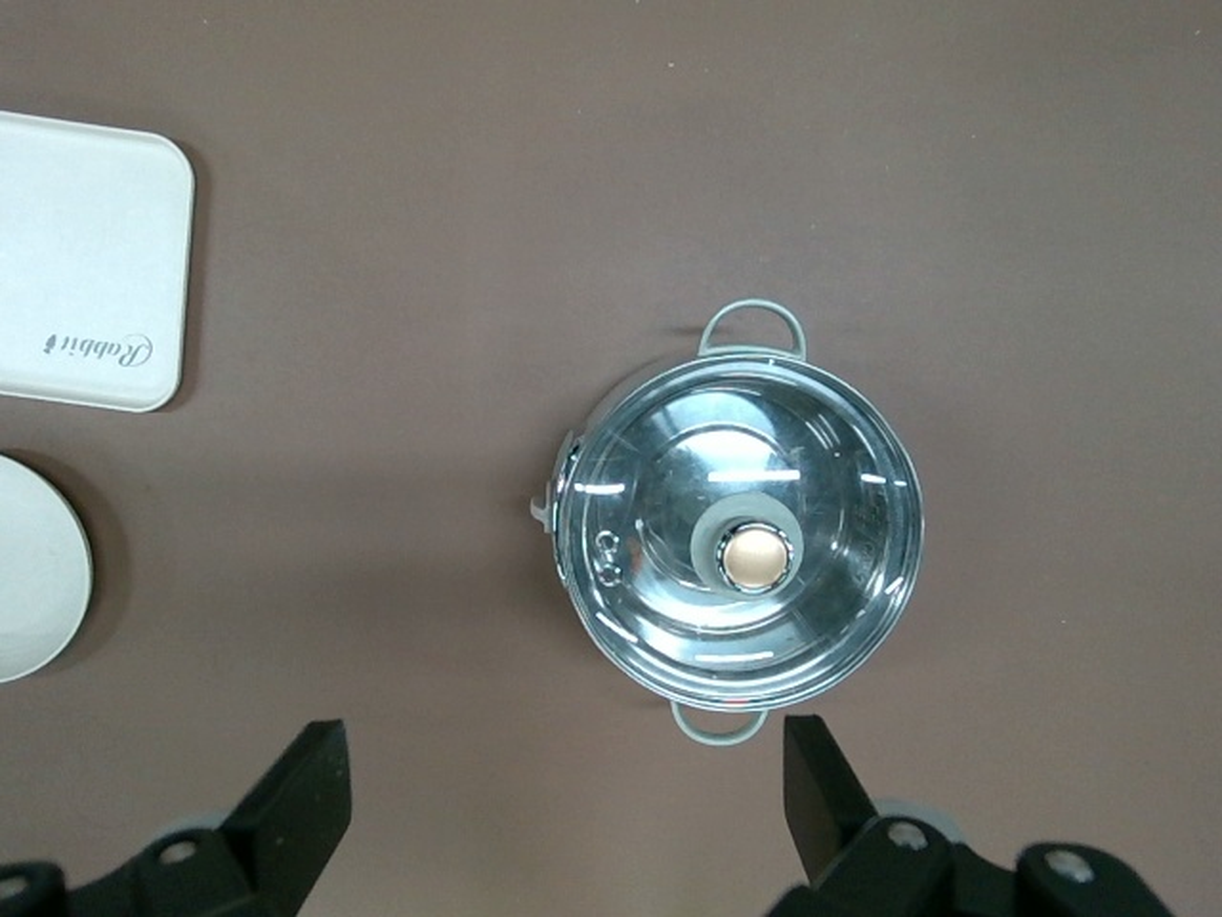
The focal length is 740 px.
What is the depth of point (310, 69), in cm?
57.4
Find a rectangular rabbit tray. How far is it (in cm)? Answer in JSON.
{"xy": [86, 258], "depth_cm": 58.5}
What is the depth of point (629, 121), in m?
0.578
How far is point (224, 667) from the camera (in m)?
0.628
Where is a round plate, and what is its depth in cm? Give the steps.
Position in the image: (29, 562)
Edges: (46, 480), (46, 663)
Size in the image = 663 - 480 = 183 px
True size ~ 15.4 cm
Depth = focal length * true size / size in the image = 740 * 15.4 / 183 = 62.3 cm
